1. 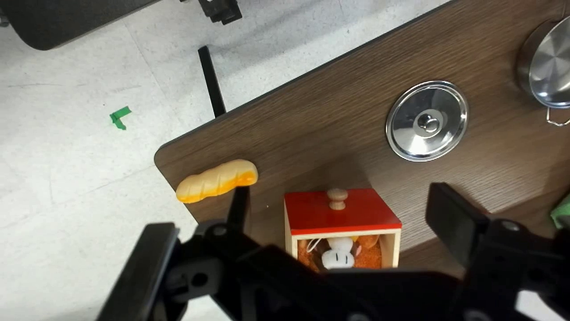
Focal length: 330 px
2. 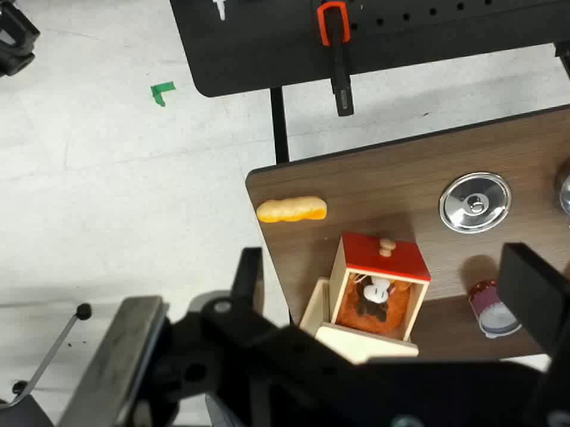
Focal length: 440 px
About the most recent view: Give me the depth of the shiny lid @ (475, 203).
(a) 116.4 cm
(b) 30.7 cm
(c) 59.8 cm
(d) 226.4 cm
(c)
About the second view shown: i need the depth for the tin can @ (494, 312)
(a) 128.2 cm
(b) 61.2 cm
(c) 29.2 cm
(b)
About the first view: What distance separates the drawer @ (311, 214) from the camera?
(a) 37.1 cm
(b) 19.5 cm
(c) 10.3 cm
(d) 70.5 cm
(a)
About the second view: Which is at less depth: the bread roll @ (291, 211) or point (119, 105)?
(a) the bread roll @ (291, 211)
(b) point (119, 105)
(a)
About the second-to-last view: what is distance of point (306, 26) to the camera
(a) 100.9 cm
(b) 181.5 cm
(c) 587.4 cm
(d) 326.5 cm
(a)
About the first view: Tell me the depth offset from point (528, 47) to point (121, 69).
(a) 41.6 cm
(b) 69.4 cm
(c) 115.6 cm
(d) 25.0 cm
(b)
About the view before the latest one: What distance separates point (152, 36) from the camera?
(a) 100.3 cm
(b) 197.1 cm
(a)
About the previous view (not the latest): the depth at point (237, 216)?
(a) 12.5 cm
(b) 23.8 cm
(a)
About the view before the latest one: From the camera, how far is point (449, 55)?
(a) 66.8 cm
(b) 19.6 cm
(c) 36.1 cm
(c)
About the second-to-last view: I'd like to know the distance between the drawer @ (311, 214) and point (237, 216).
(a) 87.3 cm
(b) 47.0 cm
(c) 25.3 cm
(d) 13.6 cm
(c)
